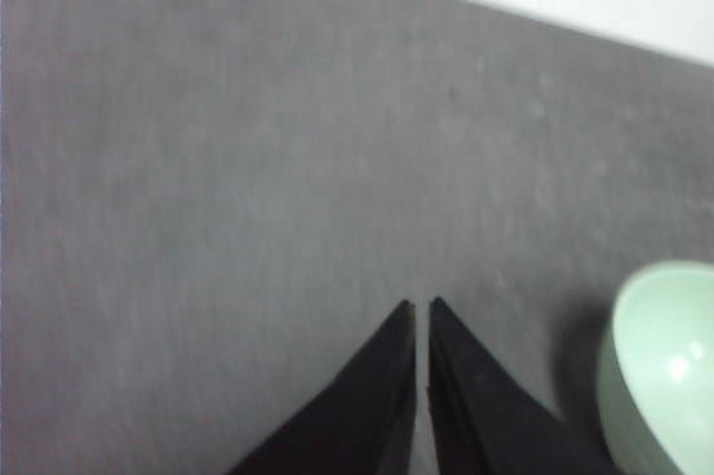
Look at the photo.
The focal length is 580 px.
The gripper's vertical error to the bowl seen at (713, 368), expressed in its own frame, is 4.4 in down.
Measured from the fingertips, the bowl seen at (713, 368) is 8.5 in away.
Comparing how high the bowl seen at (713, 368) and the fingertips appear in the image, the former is lower.
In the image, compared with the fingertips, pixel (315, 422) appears lower.
